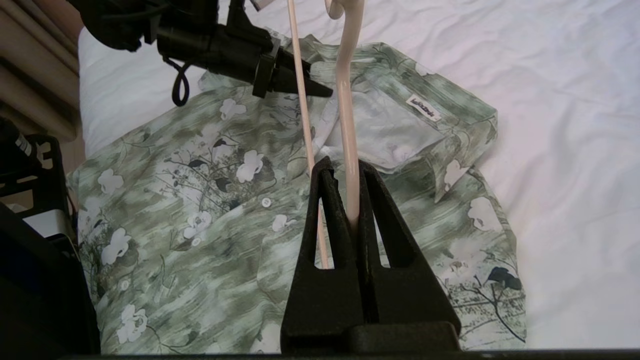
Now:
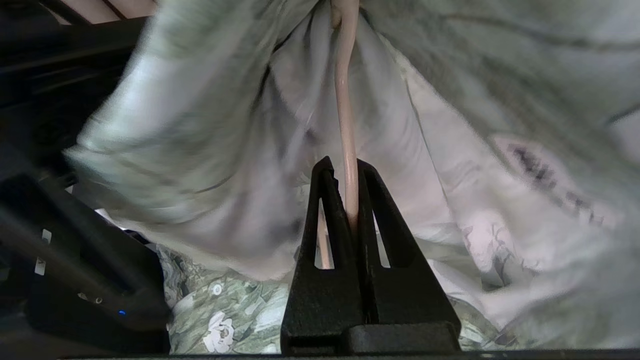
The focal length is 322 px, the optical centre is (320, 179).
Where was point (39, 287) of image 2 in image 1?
out of view
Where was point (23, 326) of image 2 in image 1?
out of view
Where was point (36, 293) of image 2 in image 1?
out of view
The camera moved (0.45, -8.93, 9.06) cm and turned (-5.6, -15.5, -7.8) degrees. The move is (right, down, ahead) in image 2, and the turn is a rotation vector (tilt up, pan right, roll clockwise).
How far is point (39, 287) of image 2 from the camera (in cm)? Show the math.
Same point in image 1: out of view, so can't triangulate
Depth ≈ 26.3 cm
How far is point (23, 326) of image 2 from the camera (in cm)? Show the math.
Same point in image 1: out of view, so can't triangulate
Depth ≈ 24.7 cm
